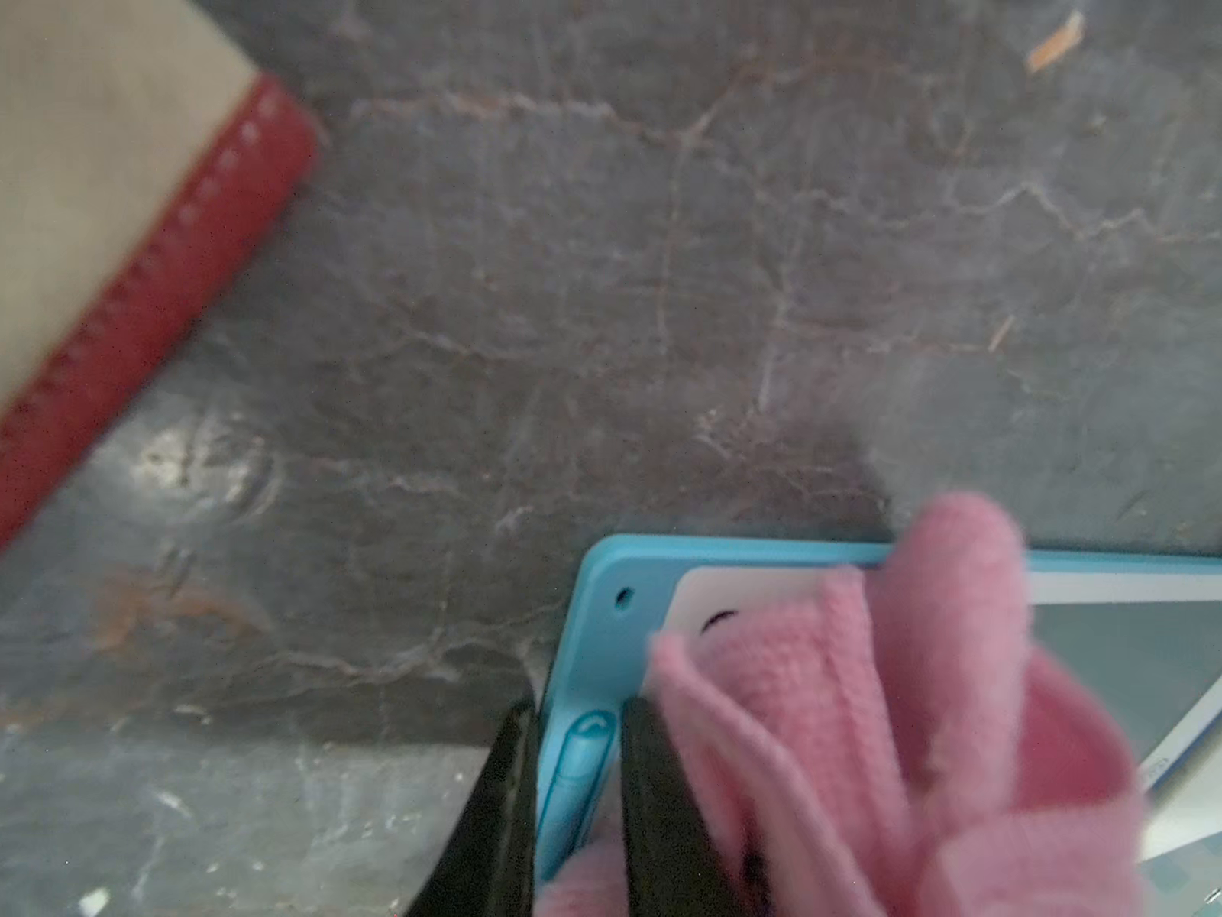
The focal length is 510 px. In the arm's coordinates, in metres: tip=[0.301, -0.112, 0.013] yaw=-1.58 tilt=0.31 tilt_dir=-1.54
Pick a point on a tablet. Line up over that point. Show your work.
Tablet: at (1161, 628)
Going straight down, the gripper lands at: (571, 738)
Offset right in the picture: about 0.180 m
Offset up in the picture: about -0.025 m (measured in the arm's xy plane; from this camera angle, the point appears above the landing spot)
Picture right, in the arm's axes = (cos(yaw), sin(yaw)) = (cos(-1.58), sin(-1.58)) = (-0.009, -1.000)
Picture up, in the arm's axes = (-sin(yaw), cos(yaw)) = (1.000, -0.009)
Move = offset right * picture right + offset up * picture up = 0.180 * (-0.009, -1.000) + (-0.025) * (1.000, -0.009) = (-0.027, -0.180) m
New position = tip + move = (0.301, -0.112) + (-0.027, -0.180) = (0.274, -0.292) m
Distance to move = sqrt((-0.027)^2 + (-0.180)^2) = 0.182 m
Lined up to begin with (within 0.02 m)? 0.182 >= 0.02, so no
